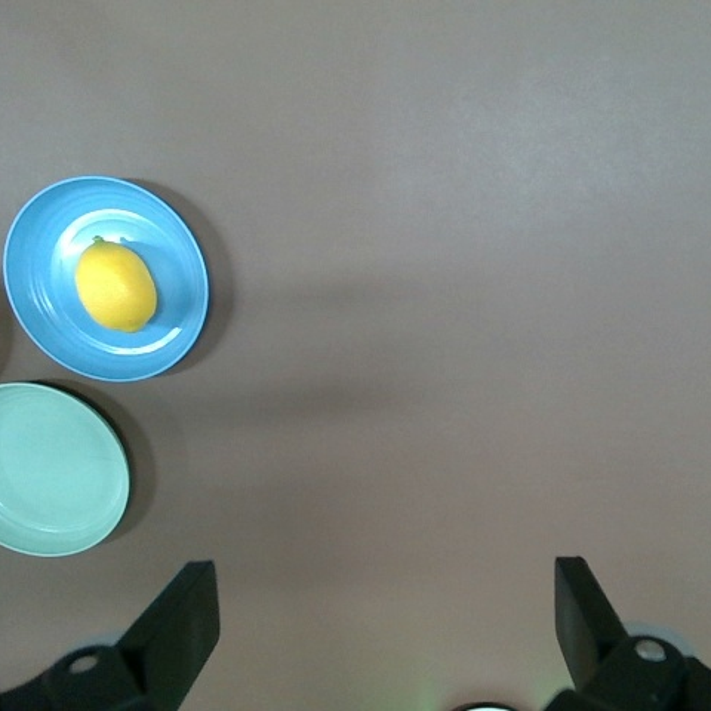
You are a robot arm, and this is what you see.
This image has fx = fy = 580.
<question>What's the depth of the blue plate seen at (74, 211) in this frame? Answer in a sentence.</question>
<answer>The camera is 54.9 cm from the blue plate seen at (74, 211).</answer>
<question>please estimate depth for the lemon
Answer in a sentence.</question>
<answer>I'd estimate 51.1 cm.</answer>
<question>Is the breadth of the blue plate seen at (74, 211) smaller than 40 cm? Answer yes or no.</question>
<answer>yes</answer>
